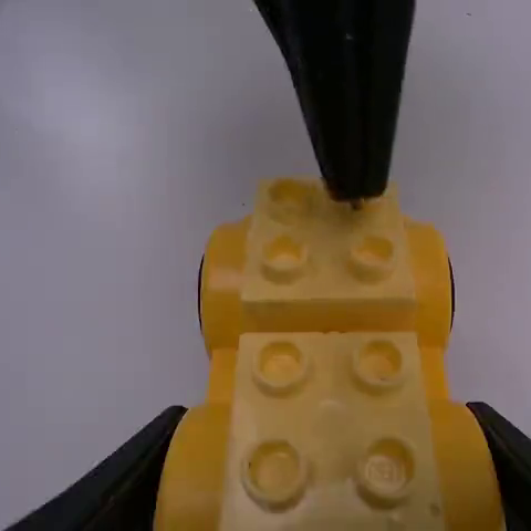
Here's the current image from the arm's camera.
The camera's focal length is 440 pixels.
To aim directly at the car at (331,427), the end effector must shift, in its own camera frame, up.
